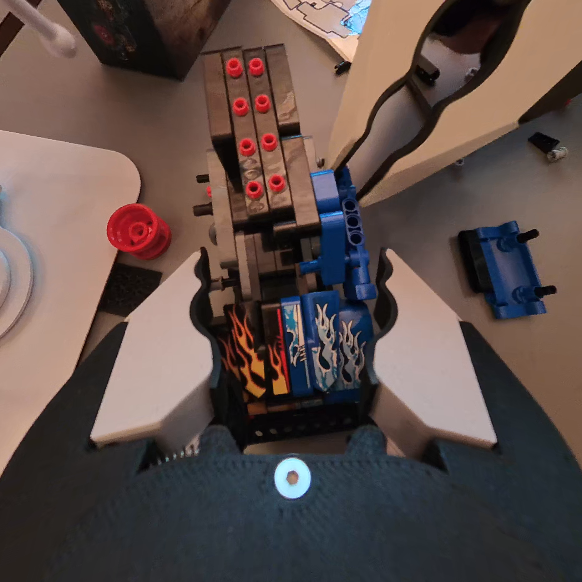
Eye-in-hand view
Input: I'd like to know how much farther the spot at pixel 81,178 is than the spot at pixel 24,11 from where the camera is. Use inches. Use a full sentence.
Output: From the camera, the spot at pixel 81,178 is more distant than the spot at pixel 24,11 by 4.3 in.
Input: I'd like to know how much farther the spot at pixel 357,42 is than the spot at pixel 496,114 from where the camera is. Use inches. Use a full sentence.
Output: From the camera, the spot at pixel 357,42 is more distant than the spot at pixel 496,114 by 4.2 in.
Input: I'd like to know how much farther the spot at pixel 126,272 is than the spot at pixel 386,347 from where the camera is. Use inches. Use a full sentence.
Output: From the camera, the spot at pixel 126,272 is more distant than the spot at pixel 386,347 by 4.3 in.
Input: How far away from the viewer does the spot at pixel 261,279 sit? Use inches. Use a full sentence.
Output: The z-distance from the camera to the spot at pixel 261,279 is 4.7 in.
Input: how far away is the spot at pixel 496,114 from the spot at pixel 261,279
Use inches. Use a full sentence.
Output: Taking depth into account, the spot at pixel 261,279 and the spot at pixel 496,114 are 4.1 in apart.
